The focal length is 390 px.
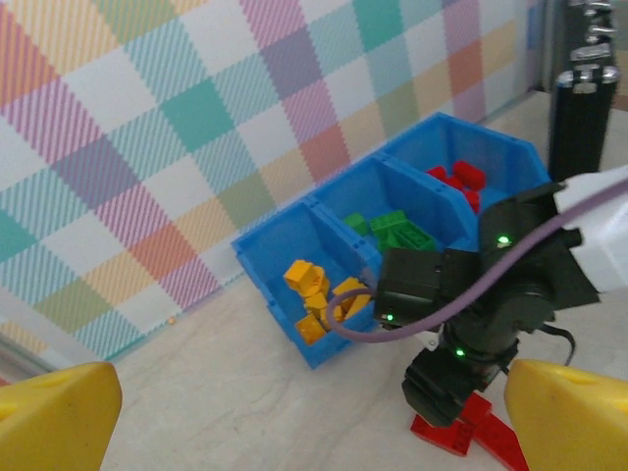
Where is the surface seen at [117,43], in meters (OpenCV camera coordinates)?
(-0.254, -0.257, 0.507)

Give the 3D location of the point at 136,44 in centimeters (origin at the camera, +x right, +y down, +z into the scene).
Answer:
(-23.3, -26.1, 51.7)

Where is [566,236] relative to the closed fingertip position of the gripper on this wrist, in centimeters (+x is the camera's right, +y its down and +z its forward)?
(15.6, -3.5, 13.9)

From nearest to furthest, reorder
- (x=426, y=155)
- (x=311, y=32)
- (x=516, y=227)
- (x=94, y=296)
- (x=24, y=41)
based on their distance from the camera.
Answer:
(x=516, y=227) < (x=24, y=41) < (x=311, y=32) < (x=94, y=296) < (x=426, y=155)

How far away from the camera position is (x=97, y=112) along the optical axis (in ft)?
1.757

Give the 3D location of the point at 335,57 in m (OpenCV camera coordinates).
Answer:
(0.045, -0.306, 0.654)

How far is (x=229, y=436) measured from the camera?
53.0cm

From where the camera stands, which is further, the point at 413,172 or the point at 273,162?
the point at 273,162

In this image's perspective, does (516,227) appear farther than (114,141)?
No

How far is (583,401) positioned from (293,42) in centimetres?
64.4

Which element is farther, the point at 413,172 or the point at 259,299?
the point at 259,299

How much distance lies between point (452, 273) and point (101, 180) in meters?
0.522

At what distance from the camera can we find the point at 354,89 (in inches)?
27.60

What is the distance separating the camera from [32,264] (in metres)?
0.594

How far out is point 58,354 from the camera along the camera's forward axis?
0.687 m

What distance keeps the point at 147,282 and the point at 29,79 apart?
35.9 centimetres

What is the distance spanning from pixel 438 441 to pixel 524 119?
2.238 ft

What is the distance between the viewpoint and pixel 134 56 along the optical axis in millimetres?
524

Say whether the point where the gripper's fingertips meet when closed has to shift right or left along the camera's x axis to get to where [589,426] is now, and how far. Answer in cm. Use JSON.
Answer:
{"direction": "right", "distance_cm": 4.9}

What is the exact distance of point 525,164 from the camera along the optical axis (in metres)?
0.597

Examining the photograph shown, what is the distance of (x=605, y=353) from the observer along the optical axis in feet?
1.464

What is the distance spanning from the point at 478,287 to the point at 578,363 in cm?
30.1

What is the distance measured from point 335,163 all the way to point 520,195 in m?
0.504

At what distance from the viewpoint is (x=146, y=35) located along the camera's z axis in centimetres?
51.8

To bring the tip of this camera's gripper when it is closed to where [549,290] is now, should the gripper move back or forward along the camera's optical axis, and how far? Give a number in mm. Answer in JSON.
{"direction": "forward", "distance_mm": 158}

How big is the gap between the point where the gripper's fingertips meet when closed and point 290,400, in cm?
48.6

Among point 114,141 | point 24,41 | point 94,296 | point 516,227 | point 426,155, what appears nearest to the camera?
point 516,227
